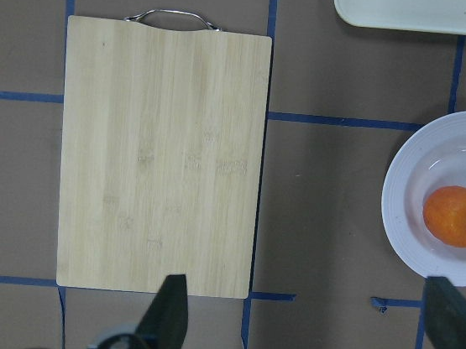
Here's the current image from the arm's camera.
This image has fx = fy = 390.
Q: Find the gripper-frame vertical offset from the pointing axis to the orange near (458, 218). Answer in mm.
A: 53 millimetres down.
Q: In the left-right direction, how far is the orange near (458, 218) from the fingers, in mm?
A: 201 millimetres right.
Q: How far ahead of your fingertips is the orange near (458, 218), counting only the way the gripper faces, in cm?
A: Roughly 28.5 centimetres.
